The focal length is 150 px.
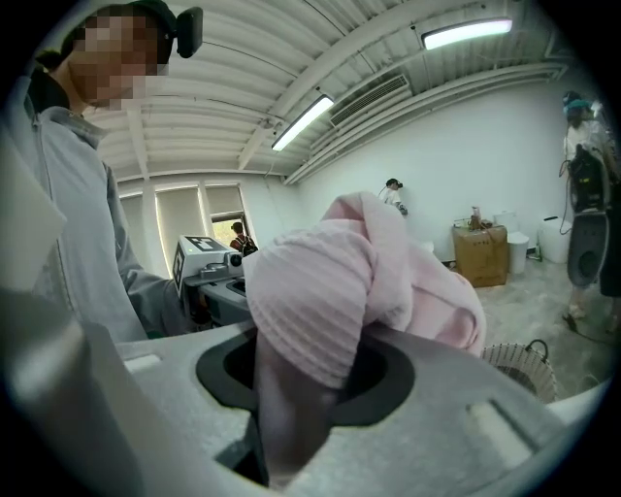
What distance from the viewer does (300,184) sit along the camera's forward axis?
12.442 feet

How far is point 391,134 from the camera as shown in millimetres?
1987

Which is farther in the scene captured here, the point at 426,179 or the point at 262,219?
the point at 262,219

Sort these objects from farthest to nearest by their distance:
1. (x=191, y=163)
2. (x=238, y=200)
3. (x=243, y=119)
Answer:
(x=238, y=200), (x=191, y=163), (x=243, y=119)

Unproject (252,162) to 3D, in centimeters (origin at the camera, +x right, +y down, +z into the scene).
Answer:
(-117.0, -176.6, 280.9)

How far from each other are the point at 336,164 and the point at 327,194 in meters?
0.697

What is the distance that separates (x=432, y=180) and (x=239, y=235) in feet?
10.817

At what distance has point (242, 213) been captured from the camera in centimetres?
297.4

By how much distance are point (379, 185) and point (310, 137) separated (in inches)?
64.01

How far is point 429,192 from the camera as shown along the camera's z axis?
185.3cm

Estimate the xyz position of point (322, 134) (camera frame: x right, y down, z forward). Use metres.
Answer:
(0.297, -2.154, 2.465)

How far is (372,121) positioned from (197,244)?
271.9 centimetres

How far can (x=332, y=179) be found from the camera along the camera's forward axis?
10.110 feet

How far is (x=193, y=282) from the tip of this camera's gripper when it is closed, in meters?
0.132

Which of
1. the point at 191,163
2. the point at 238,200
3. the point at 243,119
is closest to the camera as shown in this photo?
the point at 243,119

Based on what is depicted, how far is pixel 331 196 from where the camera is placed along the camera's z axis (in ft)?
10.557

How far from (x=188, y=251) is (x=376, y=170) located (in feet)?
9.727

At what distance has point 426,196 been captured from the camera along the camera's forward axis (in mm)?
1898

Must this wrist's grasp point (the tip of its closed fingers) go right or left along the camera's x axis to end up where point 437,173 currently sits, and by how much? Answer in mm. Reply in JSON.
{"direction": "right", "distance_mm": 1998}

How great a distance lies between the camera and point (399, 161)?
2.052 metres

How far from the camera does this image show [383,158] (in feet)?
7.278

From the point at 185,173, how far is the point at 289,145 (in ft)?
7.029

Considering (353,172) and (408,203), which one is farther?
(353,172)

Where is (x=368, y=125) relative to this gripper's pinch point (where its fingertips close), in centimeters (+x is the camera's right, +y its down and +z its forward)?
(96.3, -192.6, 173.1)

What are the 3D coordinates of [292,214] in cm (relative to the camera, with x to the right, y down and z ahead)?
(-37.0, -76.8, 359.5)

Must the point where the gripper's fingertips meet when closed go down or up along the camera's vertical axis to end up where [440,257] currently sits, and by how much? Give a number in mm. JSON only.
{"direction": "down", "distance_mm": 158}

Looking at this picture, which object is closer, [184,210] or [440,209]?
[440,209]
